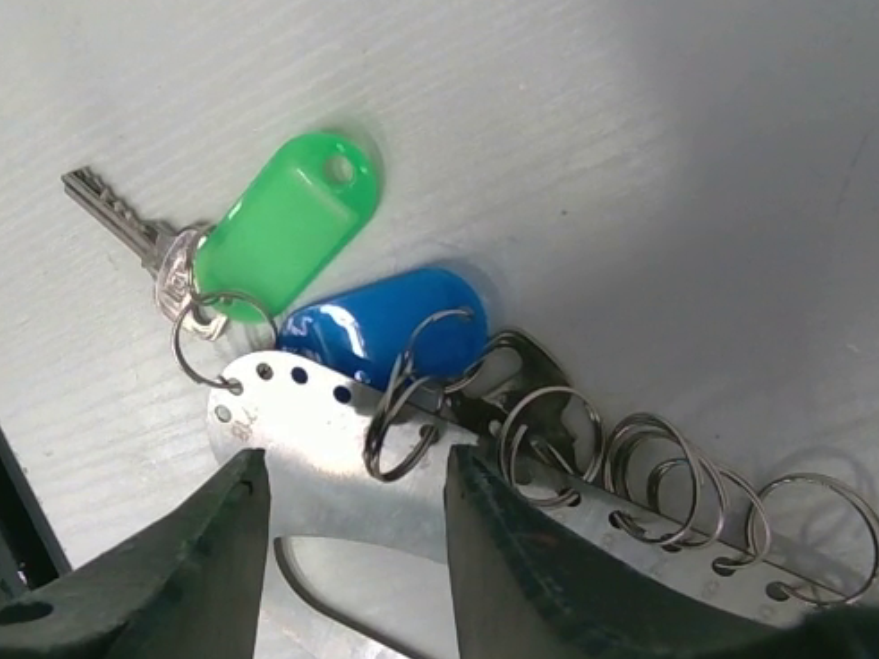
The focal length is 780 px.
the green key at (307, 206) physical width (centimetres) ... 2
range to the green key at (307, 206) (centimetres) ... 16
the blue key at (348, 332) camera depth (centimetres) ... 16
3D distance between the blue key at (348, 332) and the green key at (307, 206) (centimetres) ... 3
